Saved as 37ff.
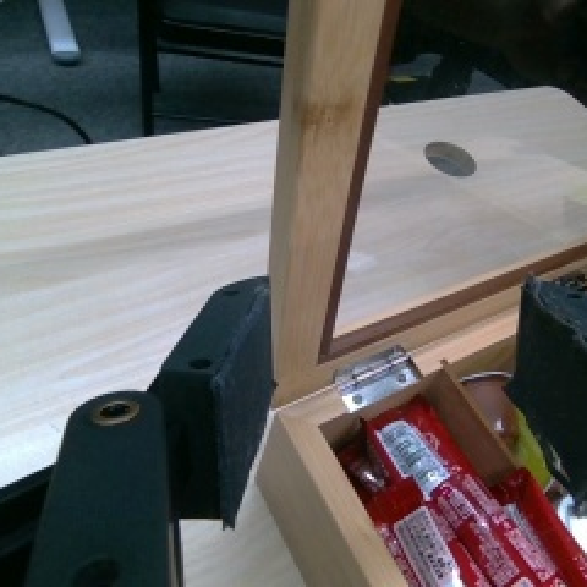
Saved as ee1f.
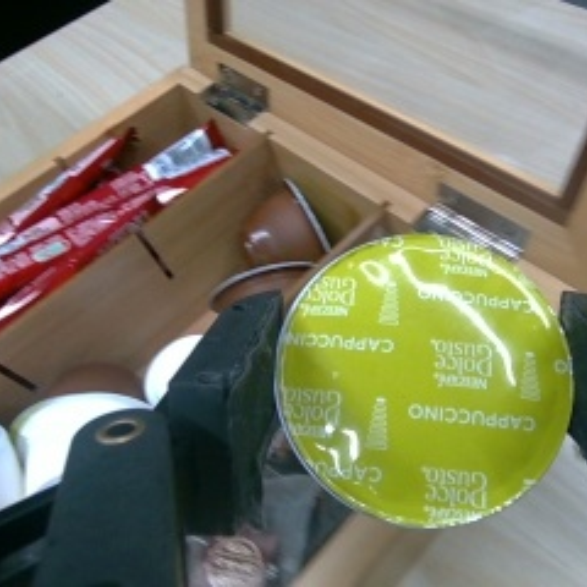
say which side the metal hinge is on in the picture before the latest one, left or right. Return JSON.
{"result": "right"}
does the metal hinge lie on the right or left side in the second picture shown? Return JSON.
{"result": "right"}
